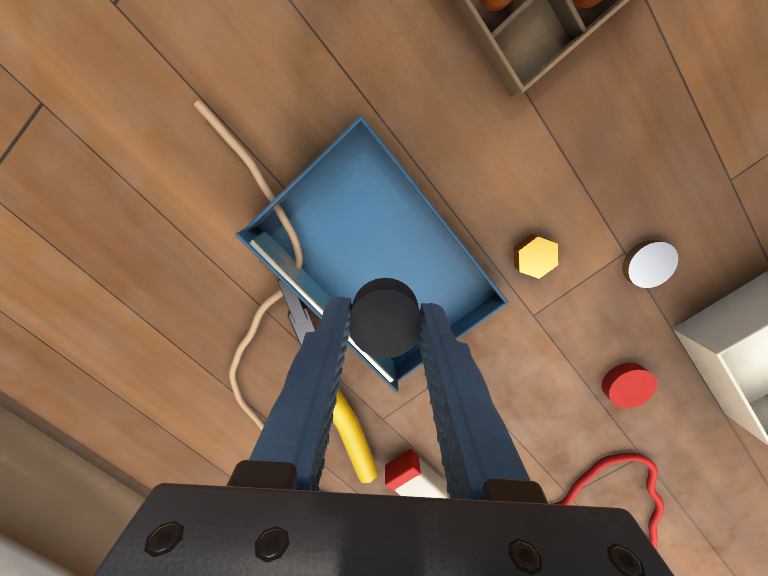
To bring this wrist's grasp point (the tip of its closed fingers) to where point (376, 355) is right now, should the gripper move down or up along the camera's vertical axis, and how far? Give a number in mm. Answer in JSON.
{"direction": "down", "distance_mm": 18}

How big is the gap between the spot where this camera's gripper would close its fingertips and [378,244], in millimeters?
122

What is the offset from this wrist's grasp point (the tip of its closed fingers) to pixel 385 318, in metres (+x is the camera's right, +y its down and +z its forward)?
(0.000, 0.000, -0.014)

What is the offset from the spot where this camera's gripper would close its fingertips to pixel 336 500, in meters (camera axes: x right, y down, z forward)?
(-0.008, 0.021, -0.112)

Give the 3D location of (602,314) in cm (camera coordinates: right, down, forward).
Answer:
(19.8, 2.4, 30.6)

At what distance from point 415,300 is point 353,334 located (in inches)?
1.30

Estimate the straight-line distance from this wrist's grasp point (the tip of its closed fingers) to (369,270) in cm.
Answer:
12.3

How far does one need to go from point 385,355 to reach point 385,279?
37 millimetres

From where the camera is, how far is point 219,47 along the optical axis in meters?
0.23

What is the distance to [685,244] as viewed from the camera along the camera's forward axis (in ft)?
0.93

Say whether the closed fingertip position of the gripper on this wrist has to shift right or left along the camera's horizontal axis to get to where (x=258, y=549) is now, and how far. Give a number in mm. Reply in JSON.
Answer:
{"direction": "left", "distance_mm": 18}

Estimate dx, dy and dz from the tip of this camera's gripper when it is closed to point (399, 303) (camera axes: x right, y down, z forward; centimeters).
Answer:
(0.6, -0.7, -1.6)

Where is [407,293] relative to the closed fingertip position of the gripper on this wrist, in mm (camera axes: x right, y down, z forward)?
(10, -11, -12)

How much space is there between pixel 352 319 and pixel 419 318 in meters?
0.03

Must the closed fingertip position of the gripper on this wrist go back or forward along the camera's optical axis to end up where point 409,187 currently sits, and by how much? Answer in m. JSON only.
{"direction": "forward", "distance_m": 0.095}

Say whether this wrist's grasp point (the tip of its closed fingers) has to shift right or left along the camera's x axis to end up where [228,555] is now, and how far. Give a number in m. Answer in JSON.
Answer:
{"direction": "left", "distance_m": 0.022}

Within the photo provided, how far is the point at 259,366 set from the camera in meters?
0.32

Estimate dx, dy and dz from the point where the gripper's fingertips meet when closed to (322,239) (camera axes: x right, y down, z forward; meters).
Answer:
(-0.051, -0.053, 0.109)

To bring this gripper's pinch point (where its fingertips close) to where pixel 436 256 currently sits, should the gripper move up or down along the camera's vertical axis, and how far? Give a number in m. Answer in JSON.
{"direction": "up", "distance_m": 0.040}

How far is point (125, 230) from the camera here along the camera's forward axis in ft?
0.91
